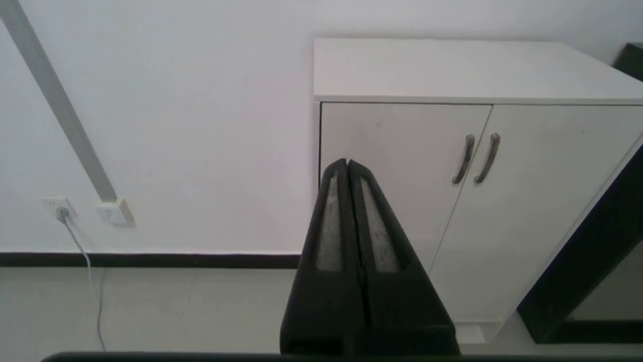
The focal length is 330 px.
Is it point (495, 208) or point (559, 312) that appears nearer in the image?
point (495, 208)

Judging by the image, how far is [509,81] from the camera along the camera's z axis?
0.485m

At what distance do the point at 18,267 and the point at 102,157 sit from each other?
0.653 meters

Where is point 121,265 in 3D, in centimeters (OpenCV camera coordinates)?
(-66.8, 27.0, 110.4)

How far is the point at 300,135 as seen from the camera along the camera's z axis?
2.613ft

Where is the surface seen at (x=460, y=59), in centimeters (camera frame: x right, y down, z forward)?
(24.1, -21.5, 55.7)

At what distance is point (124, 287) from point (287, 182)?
66.8 cm

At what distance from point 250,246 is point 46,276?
2.281 ft

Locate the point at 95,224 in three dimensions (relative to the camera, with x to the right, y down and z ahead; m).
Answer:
(-0.672, 0.117, 0.985)

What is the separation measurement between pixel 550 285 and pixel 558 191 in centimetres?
44.3

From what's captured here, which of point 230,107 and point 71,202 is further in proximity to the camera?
point 71,202

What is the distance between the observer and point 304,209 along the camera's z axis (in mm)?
953

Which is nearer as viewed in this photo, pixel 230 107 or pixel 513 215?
pixel 513 215

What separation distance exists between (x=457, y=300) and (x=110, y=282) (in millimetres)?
1061

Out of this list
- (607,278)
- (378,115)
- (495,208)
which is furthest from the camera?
(607,278)

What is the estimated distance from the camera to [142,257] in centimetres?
107.8

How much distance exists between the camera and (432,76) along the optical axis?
1.610 ft

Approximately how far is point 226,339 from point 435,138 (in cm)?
83.0

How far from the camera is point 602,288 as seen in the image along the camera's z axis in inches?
28.70

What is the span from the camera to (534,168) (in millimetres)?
525

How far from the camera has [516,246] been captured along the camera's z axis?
64.9 centimetres

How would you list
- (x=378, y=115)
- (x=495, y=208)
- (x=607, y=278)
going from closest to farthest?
1. (x=378, y=115)
2. (x=495, y=208)
3. (x=607, y=278)

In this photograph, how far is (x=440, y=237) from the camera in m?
0.639
